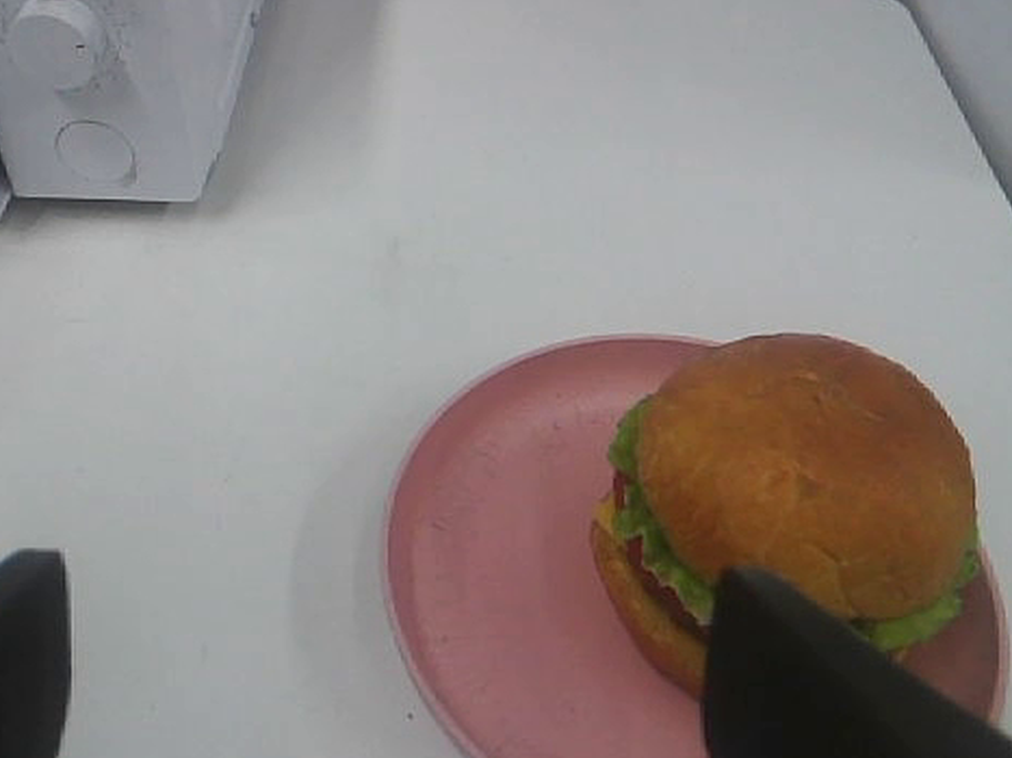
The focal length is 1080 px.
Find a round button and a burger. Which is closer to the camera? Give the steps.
Round button: at (89, 148), depth ~ 50.8 cm
Burger: at (794, 455), depth ~ 29.8 cm
Depths: 29.8 < 50.8
Closer: burger
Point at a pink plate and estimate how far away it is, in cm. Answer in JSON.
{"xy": [523, 661], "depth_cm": 35.8}
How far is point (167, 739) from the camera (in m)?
0.369
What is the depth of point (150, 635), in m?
0.396
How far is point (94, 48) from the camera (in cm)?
45.4
